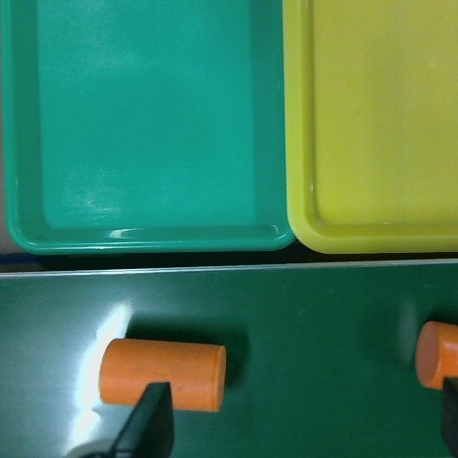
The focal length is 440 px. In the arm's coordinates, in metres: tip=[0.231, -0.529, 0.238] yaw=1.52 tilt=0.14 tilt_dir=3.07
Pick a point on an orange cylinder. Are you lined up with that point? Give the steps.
Orange cylinder: at (134, 363)
Where the gripper would land: (287, 313)
Error right in the picture ≈ -0.107 m
Error up in the picture ≈ -0.027 m
Picture right, in the arm's axes = (cos(yaw), sin(yaw)) = (cos(1.52), sin(1.52)) = (0.051, 0.999)
Picture up, in the arm's axes = (-sin(yaw), cos(yaw)) = (-0.999, 0.051)
Move = error right · picture right + error up · picture up = -0.107 · (0.051, 0.999) + (-0.027) · (-0.999, 0.051) = (0.022, -0.108) m
Target = tip + move = (0.231, -0.529) + (0.022, -0.108) = (0.253, -0.637) m
Length of the move = √(0.022² + (-0.108)²) = 0.110 m
Lined up (within 0.02 m)? 0.110 ≥ 0.02, so no
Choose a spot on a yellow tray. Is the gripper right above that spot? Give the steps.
Yellow tray: at (431, 107)
Where the gripper would land: (287, 313)
Error right in the picture ≈ 0.133 m
Error up in the picture ≈ 0.170 m
Picture right, in the arm's axes = (cos(yaw), sin(yaw)) = (cos(1.52), sin(1.52)) = (0.051, 0.999)
Picture up, in the arm's axes = (-sin(yaw), cos(yaw)) = (-0.999, 0.051)
Move = error right · picture right + error up · picture up = 0.133 · (0.051, 0.999) + 0.170 · (-0.999, 0.051) = (-0.163, 0.142) m
Target = tip + move = (0.231, -0.529) + (-0.163, 0.142) = (0.068, -0.387) m
Length of the move = √((-0.163)² + 0.142²) = 0.216 m
Lined up (within 0.02 m)? 0.216 ≥ 0.02, so no
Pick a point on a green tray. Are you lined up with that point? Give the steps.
Green tray: at (142, 107)
Where the gripper would land: (287, 313)
Error right in the picture ≈ -0.122 m
Error up in the picture ≈ 0.175 m
Picture right, in the arm's axes = (cos(yaw), sin(yaw)) = (cos(1.52), sin(1.52)) = (0.051, 0.999)
Picture up, in the arm's axes = (-sin(yaw), cos(yaw)) = (-0.999, 0.051)
Move = error right · picture right + error up · picture up = -0.122 · (0.051, 0.999) + 0.175 · (-0.999, 0.051) = (-0.181, -0.113) m
Target = tip + move = (0.231, -0.529) + (-0.181, -0.113) = (0.050, -0.642) m
Length of the move = √((-0.181)² + (-0.113)²) = 0.213 m
Lined up (within 0.02 m)? 0.213 ≥ 0.02, so no
